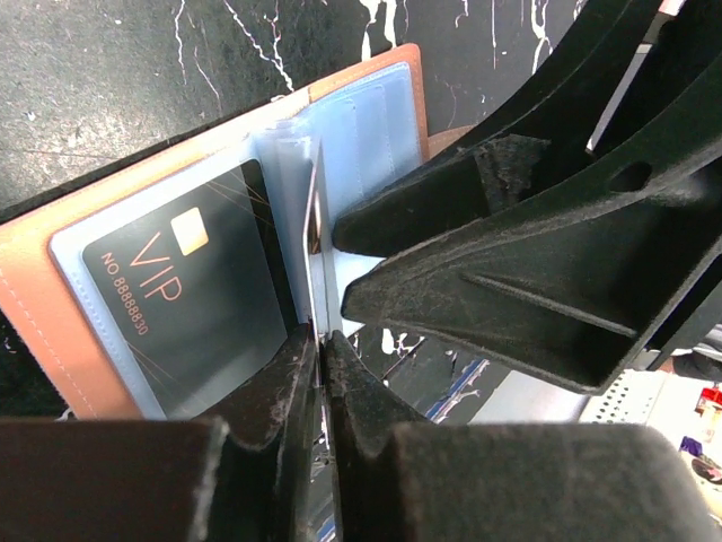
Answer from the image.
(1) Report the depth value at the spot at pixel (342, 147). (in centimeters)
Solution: approx. 16.6 centimeters
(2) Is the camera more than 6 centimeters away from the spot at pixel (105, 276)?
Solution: yes
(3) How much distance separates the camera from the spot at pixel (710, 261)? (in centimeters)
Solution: approx. 12.2 centimeters
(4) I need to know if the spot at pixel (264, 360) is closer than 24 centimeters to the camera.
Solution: yes
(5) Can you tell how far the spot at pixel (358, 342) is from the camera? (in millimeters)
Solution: approx. 224 millimeters
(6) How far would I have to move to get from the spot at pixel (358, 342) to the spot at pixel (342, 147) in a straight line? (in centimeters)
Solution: approx. 9.5 centimeters
